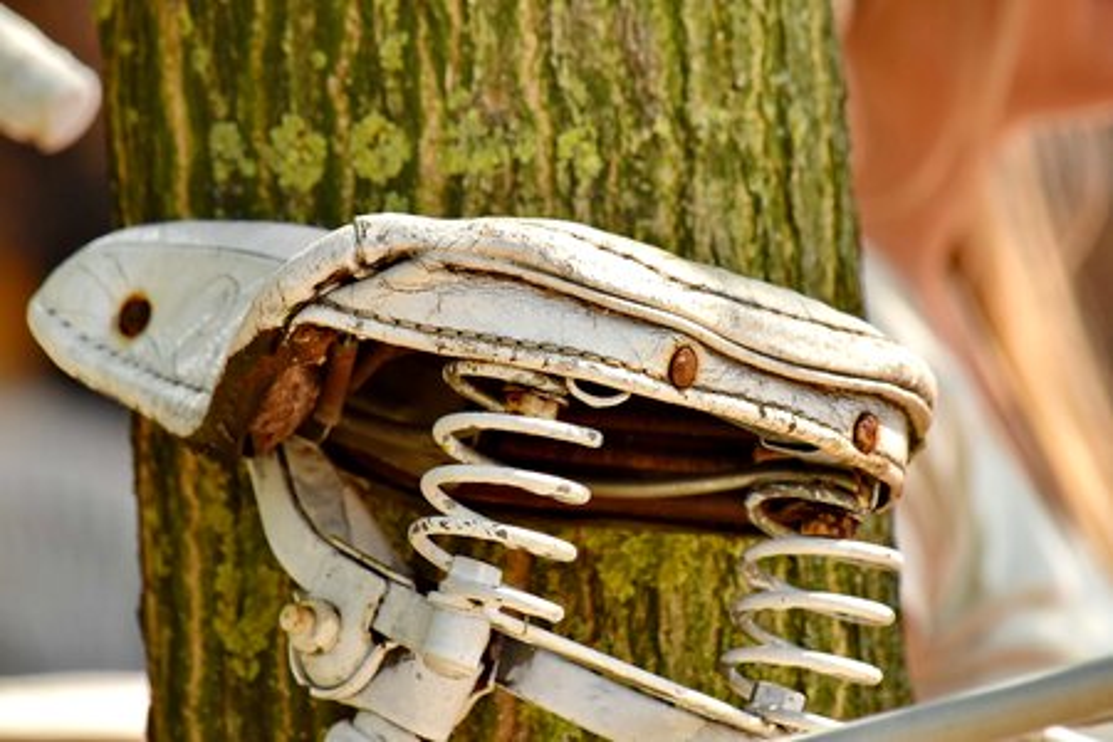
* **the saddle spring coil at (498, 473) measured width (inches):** 1.7
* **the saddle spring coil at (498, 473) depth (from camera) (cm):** 116.3
